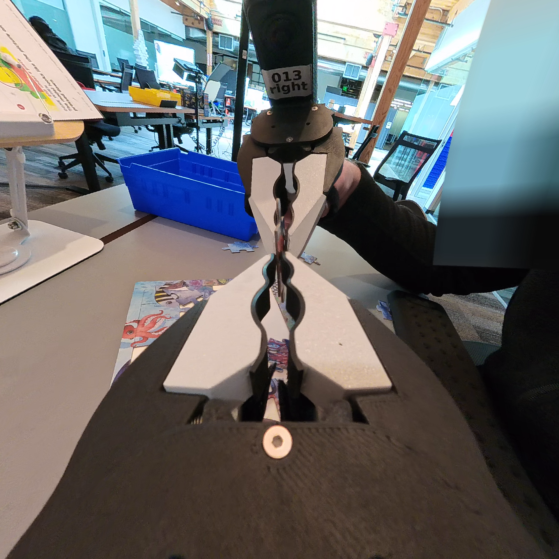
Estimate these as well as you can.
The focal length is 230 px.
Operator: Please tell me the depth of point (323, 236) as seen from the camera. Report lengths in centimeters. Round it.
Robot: It's 60 cm away.
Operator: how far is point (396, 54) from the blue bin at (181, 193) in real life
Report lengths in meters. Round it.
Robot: Roughly 3.94 m.
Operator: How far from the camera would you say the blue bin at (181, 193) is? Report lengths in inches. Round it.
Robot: 18 in.
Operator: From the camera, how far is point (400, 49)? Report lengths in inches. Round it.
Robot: About 113 in from the camera.
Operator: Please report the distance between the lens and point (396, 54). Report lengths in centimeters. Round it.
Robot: That's 291 cm.
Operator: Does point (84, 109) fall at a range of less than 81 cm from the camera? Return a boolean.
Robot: True
